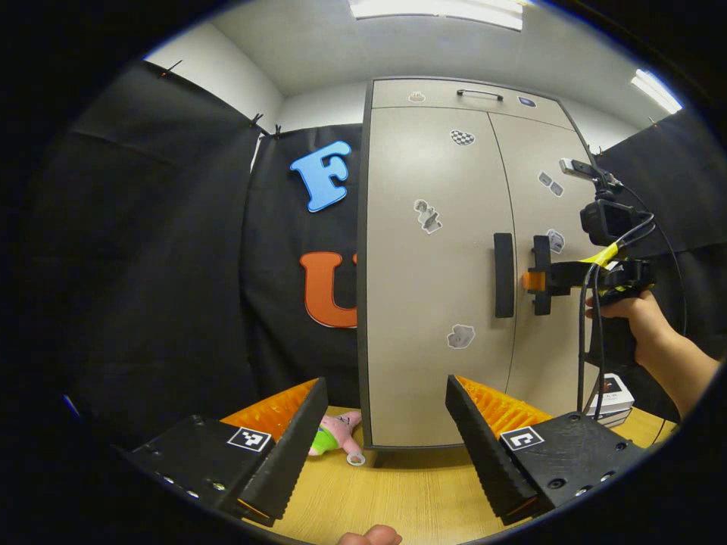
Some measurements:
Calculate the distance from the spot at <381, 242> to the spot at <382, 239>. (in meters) 0.006 meters
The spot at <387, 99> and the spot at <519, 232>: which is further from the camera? The spot at <387, 99> is farther.
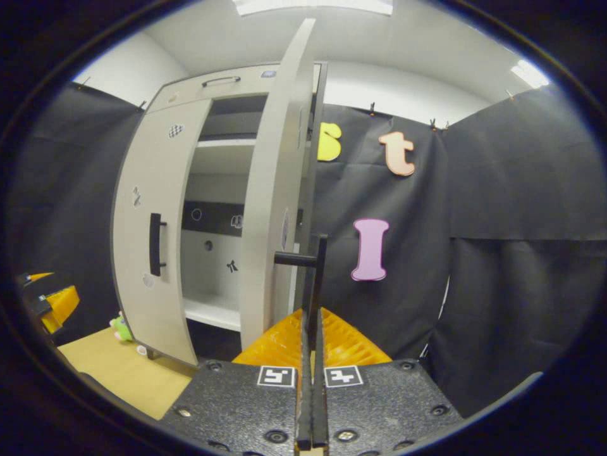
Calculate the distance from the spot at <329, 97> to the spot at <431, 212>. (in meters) 0.884 meters
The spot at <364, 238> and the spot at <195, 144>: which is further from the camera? The spot at <364, 238> is farther.
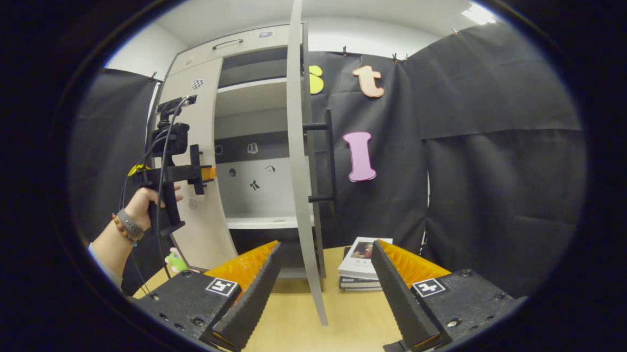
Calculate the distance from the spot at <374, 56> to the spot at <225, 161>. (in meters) 1.190 meters
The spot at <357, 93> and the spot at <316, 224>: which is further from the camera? The spot at <357, 93> is farther.
